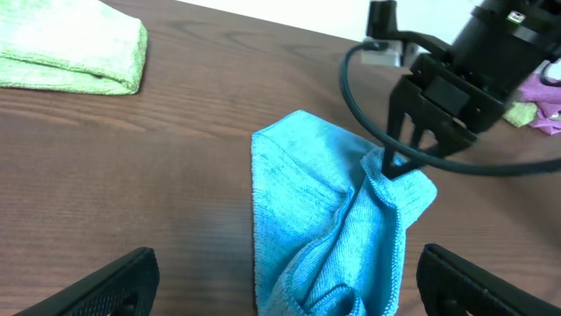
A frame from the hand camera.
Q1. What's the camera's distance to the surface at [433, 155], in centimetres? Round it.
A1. approximately 23 centimetres

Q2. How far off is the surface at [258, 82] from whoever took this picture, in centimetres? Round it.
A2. approximately 42 centimetres

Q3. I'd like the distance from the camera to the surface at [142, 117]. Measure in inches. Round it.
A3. approximately 12 inches

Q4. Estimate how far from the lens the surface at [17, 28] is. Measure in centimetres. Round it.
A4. approximately 29 centimetres

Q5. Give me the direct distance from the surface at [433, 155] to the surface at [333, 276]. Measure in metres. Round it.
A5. approximately 0.13 metres

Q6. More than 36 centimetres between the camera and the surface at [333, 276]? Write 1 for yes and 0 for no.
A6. 0

